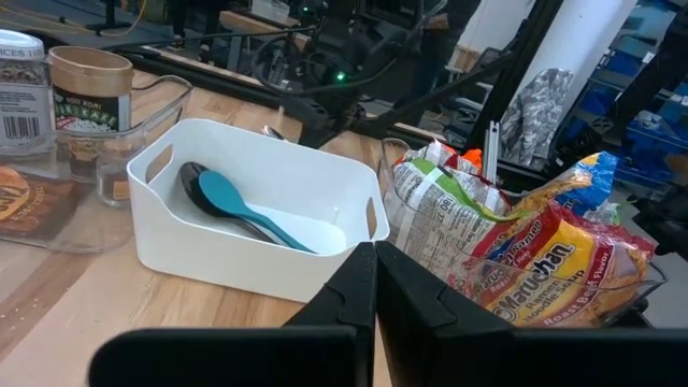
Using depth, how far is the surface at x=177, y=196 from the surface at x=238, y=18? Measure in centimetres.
~186.9 cm.
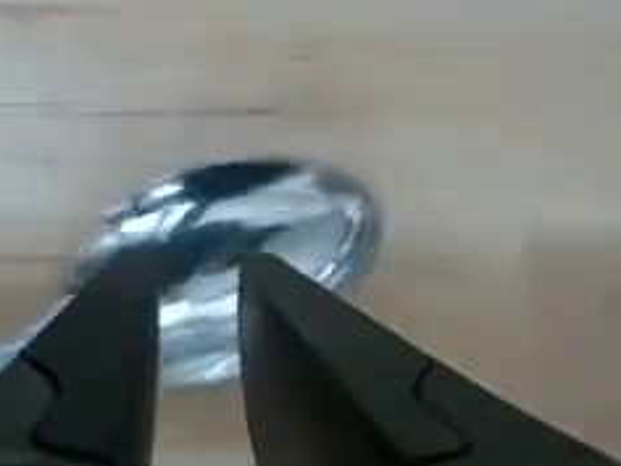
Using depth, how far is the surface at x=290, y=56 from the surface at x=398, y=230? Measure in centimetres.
~4.1 cm.
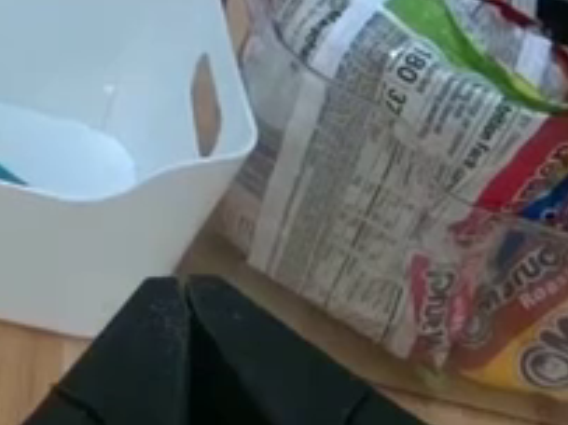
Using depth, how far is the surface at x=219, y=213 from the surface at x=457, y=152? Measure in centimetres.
~11.1 cm.
